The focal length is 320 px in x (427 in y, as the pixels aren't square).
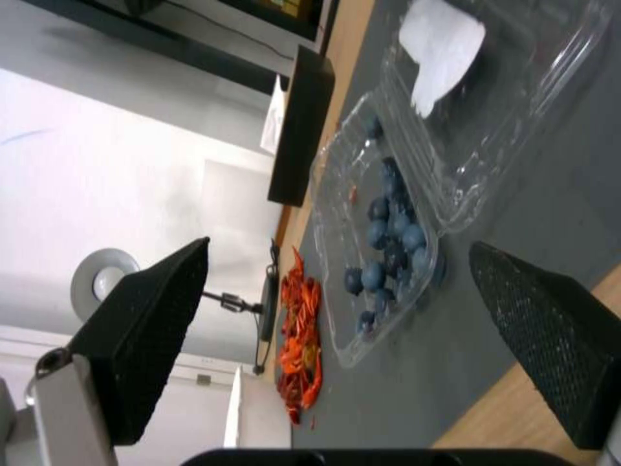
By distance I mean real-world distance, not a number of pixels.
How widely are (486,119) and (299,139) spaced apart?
478 millimetres

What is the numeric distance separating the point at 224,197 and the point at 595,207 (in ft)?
2.63

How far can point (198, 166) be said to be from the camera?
0.81 metres

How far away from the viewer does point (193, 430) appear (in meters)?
0.95

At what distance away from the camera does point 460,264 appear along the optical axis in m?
0.20

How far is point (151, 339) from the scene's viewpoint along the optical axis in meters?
0.08

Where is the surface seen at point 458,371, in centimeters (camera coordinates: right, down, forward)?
(9.1, 6.3, 19.4)

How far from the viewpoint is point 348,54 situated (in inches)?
21.04

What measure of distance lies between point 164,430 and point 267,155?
0.68 meters

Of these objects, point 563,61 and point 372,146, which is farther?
point 372,146

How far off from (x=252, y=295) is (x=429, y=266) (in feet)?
3.00

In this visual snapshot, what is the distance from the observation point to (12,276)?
92.0 cm

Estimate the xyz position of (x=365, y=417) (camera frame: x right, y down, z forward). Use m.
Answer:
(0.051, 0.128, 0.295)

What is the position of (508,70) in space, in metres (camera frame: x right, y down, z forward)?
(0.120, -0.076, 0.189)

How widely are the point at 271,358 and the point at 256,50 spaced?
72.6 cm

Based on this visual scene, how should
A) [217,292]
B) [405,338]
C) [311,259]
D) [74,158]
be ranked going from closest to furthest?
[405,338]
[311,259]
[74,158]
[217,292]

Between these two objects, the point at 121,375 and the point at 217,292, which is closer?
the point at 121,375

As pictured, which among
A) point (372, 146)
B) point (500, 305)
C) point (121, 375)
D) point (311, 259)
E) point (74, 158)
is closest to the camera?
point (121, 375)

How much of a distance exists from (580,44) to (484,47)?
0.07 metres

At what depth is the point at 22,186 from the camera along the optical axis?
81.1 cm

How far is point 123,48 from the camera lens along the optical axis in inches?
34.77

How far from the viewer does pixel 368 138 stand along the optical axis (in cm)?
38.1

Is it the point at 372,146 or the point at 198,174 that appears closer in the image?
the point at 372,146
